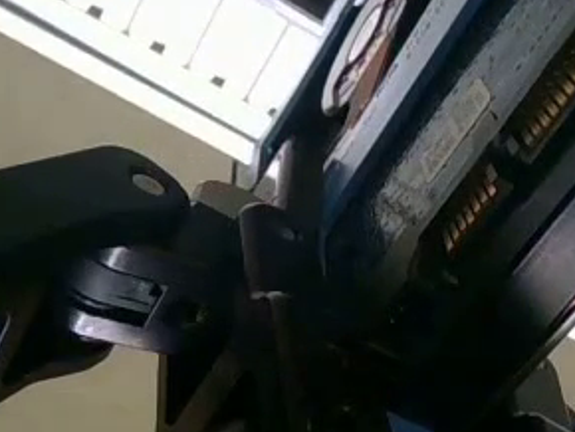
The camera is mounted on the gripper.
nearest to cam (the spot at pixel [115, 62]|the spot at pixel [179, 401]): The spot at pixel [179, 401].
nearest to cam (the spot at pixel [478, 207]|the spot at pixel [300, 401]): The spot at pixel [300, 401].
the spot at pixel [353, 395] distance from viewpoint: 8.9 centimetres.
